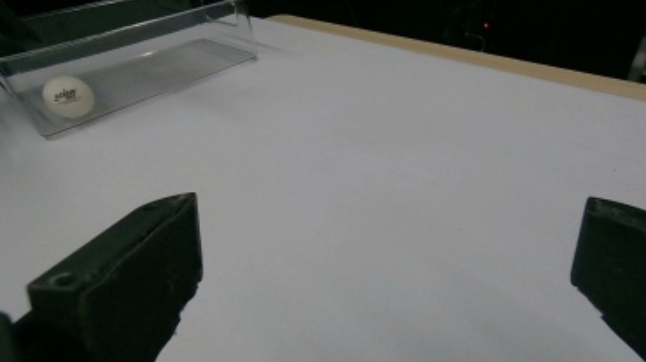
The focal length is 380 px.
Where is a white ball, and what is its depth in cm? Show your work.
Location: (69, 97)
Opposite edges: (68, 77), (68, 118)
Size in pixels = 118 − 77 = 41 px
Real size ≈ 4.0 cm
Distance = focal length × real size / size in pixels = 380 × 4.0 / 41 = 37.1 cm
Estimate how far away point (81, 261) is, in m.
0.057
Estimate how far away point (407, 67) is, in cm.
44.8
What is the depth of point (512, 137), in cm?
31.6
